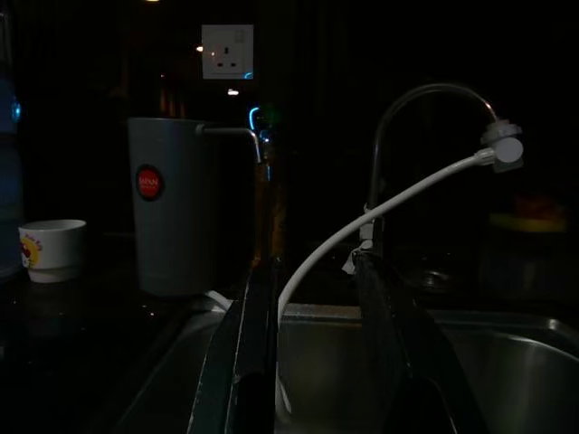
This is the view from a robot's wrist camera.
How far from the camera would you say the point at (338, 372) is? Around 0.453 meters.
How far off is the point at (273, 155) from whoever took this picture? Around 0.519 meters.
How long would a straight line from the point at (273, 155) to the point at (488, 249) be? Around 0.344 meters.
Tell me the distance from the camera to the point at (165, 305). Around 0.480 meters.
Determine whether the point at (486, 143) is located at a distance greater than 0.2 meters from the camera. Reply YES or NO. YES.
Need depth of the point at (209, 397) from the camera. Around 0.063 meters.
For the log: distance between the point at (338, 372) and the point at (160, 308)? Around 0.240 meters.
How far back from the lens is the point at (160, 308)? Around 0.470 meters.
